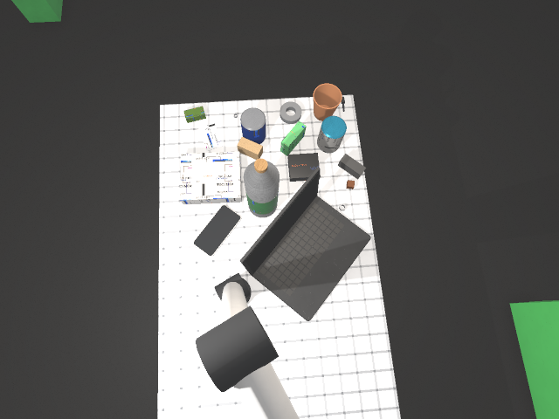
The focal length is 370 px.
1. Does the bottle seen at <262, 188> appear closer to the camera than the can seen at <253, 125> in this picture?
Yep
2. Work out how far the card seen at <210, 136> is from the camera's viewpoint. [centimetres] A rough figure will do.
118 centimeters
3. Work out how far the box seen at <250, 148> is from the camera's viewpoint. [centimetres] A rough figure will do.
112 centimeters
4. How far from the camera would you say the spot at <84, 229> is? [centimetres] A rough figure will do.
182 centimeters
5. Okay, the spot at <556, 96> versus the spot at <216, 250>: which one's closer to the camera?
The spot at <216, 250>
6. How far back from the lens is the spot at <267, 272>? [centimetres] A rough figure will do.
106 centimeters
7. Please verify whether the lens is less than 200 centimeters from the spot at <209, 166>.
Yep
8. For the log: distance between the spot at <209, 166> and the can seen at <253, 125>? [centimetres] A rough figure will do.
18 centimeters
